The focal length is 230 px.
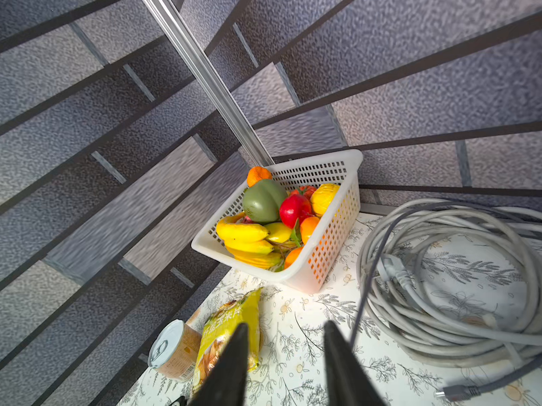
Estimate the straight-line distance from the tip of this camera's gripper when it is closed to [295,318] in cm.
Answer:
29.0

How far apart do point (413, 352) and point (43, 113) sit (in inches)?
25.57

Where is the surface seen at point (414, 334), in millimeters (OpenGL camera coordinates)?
(152, -129, -232)

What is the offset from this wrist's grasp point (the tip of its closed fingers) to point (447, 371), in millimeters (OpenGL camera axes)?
(168, -103, -117)

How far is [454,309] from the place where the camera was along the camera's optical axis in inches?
9.54

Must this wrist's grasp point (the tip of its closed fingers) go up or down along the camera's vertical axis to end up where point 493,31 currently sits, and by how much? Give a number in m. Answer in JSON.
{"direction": "up", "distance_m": 0.202}

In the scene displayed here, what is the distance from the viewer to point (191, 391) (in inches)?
14.81

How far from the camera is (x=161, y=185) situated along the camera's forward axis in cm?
52.8

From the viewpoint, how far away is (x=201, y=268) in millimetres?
590

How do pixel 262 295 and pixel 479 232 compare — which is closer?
pixel 479 232

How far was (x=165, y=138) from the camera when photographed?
526 millimetres

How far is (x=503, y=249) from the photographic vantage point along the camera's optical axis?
244 millimetres

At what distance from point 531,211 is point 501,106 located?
12.9 centimetres

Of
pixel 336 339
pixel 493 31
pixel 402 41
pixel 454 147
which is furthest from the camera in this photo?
pixel 454 147

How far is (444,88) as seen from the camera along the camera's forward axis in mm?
257

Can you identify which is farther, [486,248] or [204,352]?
[204,352]

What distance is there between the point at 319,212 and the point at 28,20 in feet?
1.90

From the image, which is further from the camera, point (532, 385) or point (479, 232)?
point (479, 232)

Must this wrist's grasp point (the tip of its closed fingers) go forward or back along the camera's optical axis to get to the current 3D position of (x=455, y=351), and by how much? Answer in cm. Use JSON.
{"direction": "forward", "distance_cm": 10.8}

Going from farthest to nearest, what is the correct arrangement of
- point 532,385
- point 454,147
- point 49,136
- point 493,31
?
1. point 49,136
2. point 454,147
3. point 493,31
4. point 532,385

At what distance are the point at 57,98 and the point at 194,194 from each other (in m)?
0.28

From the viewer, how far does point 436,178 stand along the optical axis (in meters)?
0.33

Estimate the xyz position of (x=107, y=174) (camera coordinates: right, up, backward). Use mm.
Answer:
(-325, 53, -474)

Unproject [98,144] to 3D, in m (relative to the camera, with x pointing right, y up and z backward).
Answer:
(-0.336, 0.106, -0.463)

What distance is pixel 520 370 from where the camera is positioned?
0.582 feet

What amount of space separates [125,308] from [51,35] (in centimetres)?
49.5

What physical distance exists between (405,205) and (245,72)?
1.285ft
